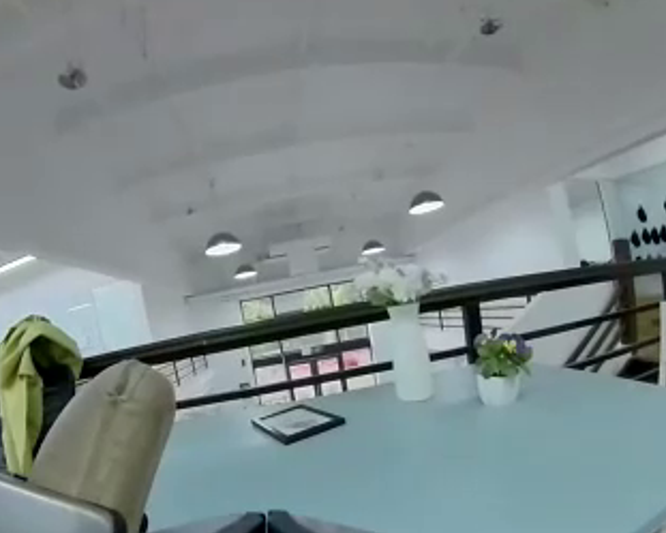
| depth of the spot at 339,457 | 50 centimeters |
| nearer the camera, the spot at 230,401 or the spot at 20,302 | the spot at 230,401 |
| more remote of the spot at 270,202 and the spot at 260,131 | the spot at 270,202 |
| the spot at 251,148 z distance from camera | 449 centimeters |
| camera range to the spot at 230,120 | 390 centimeters |
